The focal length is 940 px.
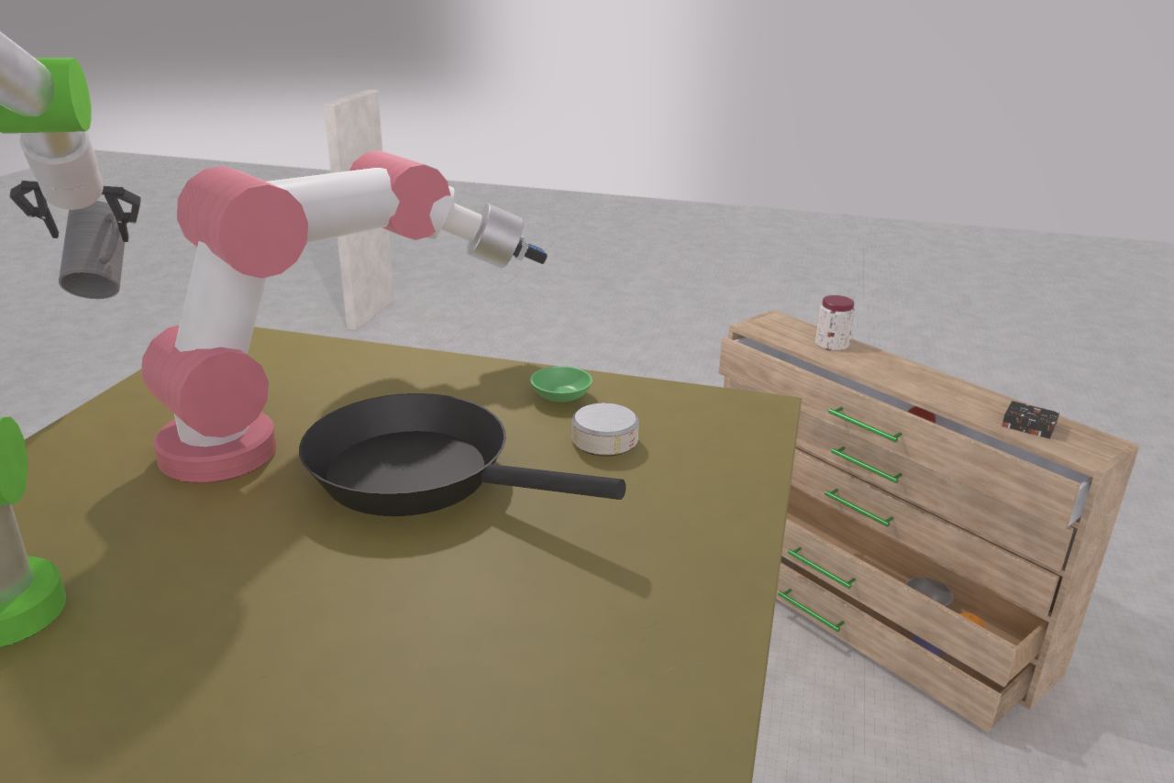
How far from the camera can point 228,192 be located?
1011 millimetres

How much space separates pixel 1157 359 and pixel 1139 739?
2.190 m

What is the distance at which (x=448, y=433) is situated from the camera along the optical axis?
3.934 feet

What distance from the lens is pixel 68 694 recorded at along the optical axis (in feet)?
2.601

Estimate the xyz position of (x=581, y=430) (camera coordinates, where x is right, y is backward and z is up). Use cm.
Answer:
(-0.6, -116.0, -4.8)

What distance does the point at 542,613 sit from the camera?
897mm

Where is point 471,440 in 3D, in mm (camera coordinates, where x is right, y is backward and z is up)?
(-145, -1179, -62)

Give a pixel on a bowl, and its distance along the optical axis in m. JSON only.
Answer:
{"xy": [561, 383], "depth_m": 1.334}

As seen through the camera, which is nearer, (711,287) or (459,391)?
(459,391)

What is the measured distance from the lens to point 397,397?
120.6cm

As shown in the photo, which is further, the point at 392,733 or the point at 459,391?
the point at 459,391

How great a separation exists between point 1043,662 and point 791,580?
0.545m

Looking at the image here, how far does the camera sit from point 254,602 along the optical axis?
0.904m

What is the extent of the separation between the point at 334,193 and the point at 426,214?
17.5cm

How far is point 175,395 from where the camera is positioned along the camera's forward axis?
104.1 centimetres

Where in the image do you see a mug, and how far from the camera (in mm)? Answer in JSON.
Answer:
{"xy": [92, 253], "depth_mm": 1243}

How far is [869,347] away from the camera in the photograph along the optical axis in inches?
87.12

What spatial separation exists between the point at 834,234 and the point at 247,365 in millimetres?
4392
